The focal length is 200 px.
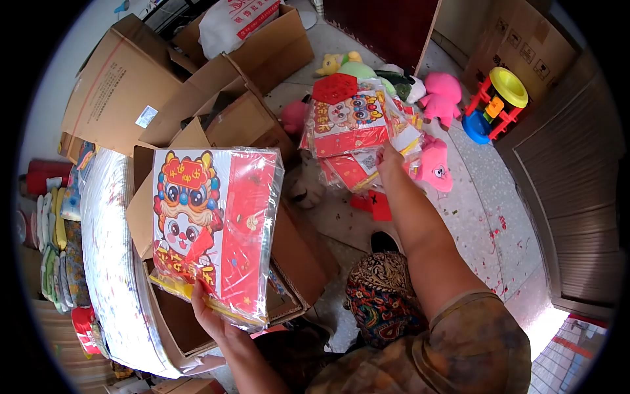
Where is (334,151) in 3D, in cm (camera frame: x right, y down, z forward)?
(2.5, -14.7, 54.1)

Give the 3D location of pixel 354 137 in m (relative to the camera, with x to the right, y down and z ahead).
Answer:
(0.078, -0.184, 0.524)

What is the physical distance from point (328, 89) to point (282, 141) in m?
0.237

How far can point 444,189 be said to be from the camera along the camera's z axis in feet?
1.992

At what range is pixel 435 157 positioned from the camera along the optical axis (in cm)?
60.2

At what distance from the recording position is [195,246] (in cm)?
24.3

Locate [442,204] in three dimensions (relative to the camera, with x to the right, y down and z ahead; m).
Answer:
(0.426, -0.001, 0.653)

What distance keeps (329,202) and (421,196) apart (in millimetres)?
440

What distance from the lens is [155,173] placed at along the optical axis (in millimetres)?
242

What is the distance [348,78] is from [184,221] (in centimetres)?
64.1

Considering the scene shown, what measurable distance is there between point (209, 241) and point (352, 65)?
725 millimetres

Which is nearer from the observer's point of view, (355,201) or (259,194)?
(259,194)

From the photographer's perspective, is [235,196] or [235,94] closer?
[235,196]

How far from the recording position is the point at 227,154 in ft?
0.761

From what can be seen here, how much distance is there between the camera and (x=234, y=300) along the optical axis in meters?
0.226

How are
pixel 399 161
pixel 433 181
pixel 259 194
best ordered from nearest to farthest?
pixel 259 194
pixel 399 161
pixel 433 181

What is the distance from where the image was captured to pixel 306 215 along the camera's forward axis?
0.720m

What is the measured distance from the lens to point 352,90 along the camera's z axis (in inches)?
22.50

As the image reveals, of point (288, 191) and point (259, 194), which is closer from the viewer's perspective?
point (259, 194)

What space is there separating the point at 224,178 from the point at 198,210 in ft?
0.209

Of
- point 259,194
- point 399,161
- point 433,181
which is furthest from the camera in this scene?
point 433,181

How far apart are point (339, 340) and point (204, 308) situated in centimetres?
60.7

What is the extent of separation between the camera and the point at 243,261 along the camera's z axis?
0.742 feet
